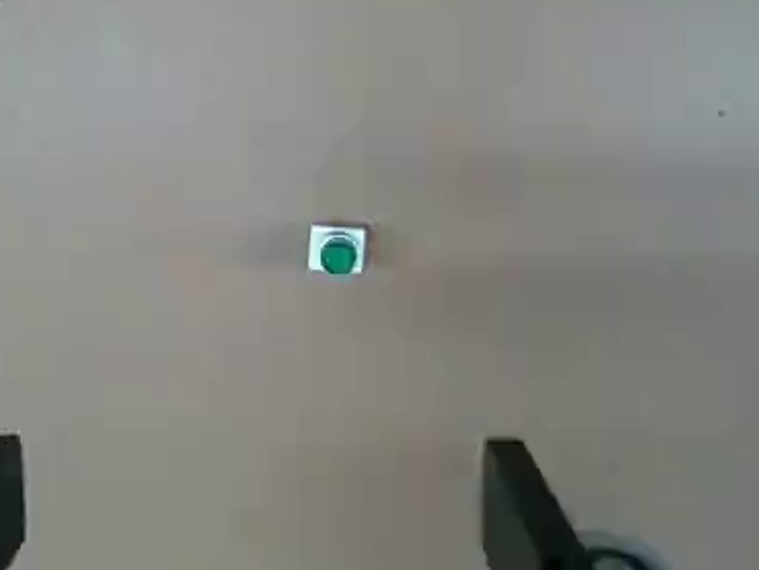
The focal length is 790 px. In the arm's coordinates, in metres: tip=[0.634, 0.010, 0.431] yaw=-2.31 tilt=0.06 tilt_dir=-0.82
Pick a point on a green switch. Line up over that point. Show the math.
Green switch: at (337, 254)
Going straight down, the gripper lands at: (295, 226)
Offset right in the picture ~ 0.028 m
Offset up in the picture ~ -0.012 m
Picture right, in the arm's axes = (cos(yaw), sin(yaw)) = (cos(-2.31), sin(-2.31)) = (-0.674, -0.739)
Picture up, in the arm's axes = (-sin(yaw), cos(yaw)) = (0.739, -0.674)
Move = offset right * picture right + offset up * picture up = 0.028 * (-0.674, -0.739) + (-0.012) * (0.739, -0.674) = (-0.028, -0.013) m
Goal = tip + move = (0.634, 0.010) + (-0.028, -0.013) = (0.606, -0.003) m
Distance to move = sqrt((-0.028)**2 + (-0.013)**2) = 0.031 m
Lined up to begin with (within 0.02 m)? 0.031 >= 0.02, so no
